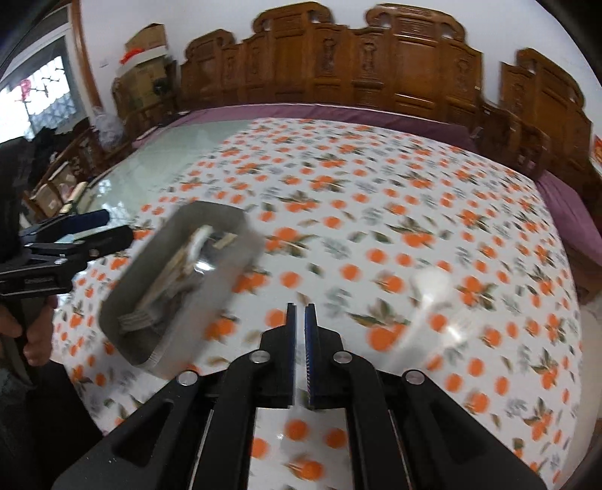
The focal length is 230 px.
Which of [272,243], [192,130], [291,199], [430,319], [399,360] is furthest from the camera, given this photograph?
[192,130]

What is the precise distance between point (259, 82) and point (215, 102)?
42.1 cm

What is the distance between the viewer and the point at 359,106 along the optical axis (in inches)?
39.66

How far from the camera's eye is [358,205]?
325 mm

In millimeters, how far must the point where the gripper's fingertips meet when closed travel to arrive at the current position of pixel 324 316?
103

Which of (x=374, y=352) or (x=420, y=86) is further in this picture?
(x=420, y=86)

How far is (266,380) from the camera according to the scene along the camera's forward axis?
71 millimetres

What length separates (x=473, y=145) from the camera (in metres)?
0.679

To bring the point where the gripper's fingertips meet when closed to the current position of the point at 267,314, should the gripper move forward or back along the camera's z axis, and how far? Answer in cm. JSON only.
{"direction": "forward", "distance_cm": 10.4}

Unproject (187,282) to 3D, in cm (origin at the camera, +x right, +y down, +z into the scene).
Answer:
(-14.1, 3.5, 26.5)

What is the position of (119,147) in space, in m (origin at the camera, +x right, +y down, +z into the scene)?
(-1.412, -0.838, 1.263)

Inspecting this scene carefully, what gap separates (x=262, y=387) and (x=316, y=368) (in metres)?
0.021

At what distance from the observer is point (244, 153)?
0.480m

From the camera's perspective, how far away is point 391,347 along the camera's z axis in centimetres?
19.6

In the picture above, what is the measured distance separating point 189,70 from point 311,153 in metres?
1.763

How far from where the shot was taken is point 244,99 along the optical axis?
1255 mm

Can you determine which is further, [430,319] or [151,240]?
[151,240]

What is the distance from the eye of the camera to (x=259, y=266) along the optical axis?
0.274 meters

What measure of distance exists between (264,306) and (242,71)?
1581 mm

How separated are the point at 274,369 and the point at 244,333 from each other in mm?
158

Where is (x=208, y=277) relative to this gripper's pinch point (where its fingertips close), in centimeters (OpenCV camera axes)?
(-8.7, -1.5, 7.6)

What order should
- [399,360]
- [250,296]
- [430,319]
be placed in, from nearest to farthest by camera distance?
[399,360] < [430,319] < [250,296]

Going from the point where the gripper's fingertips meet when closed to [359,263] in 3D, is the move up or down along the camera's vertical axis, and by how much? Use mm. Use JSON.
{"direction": "up", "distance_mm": 26}

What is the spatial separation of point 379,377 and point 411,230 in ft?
0.854

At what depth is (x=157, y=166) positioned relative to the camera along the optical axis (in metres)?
0.545

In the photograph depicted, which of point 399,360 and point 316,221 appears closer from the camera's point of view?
point 399,360

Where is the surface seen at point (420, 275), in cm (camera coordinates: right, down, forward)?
(13.8, 2.4, 24.1)
